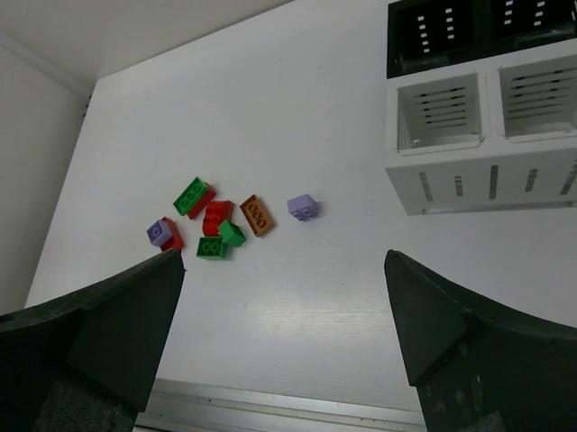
* **depth of the surface at (338, 289) (cm):** 44.9
* **which nearer the surface at (287, 297) vs the surface at (557, 256):** surface at (557, 256)
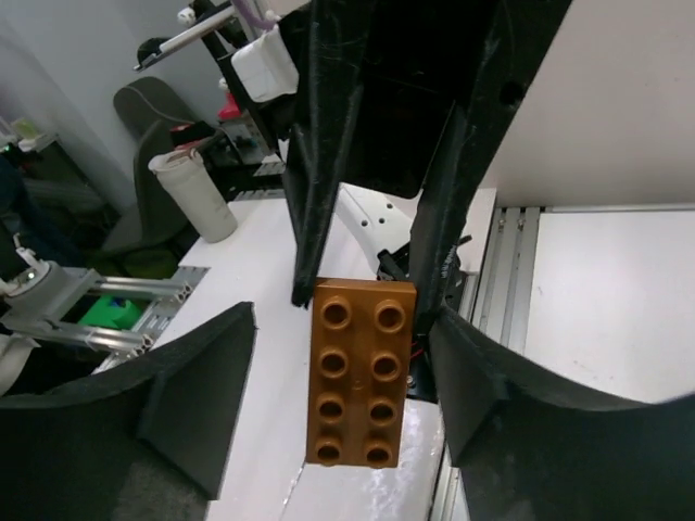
* **depth of the surface at (405, 168) (cm):** 16.2
* **which nearer the surface at (60, 20) vs the surface at (115, 293):** surface at (115, 293)
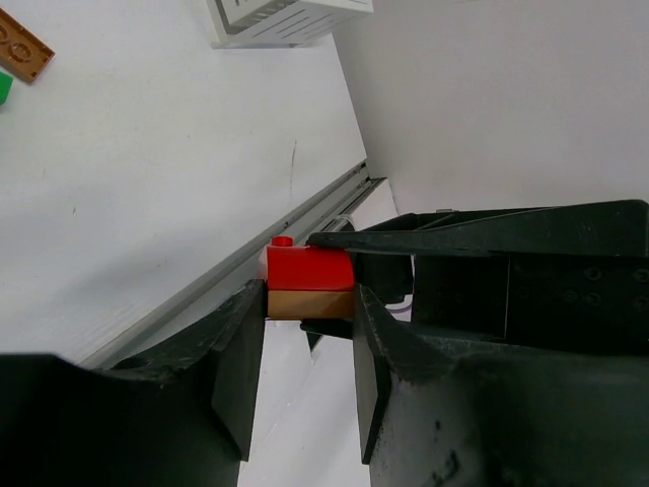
* **depth of the surface at (242, 162) (cm):** 48.6
* **which nearer the surface at (10, 403) vs the surface at (337, 102):** surface at (10, 403)
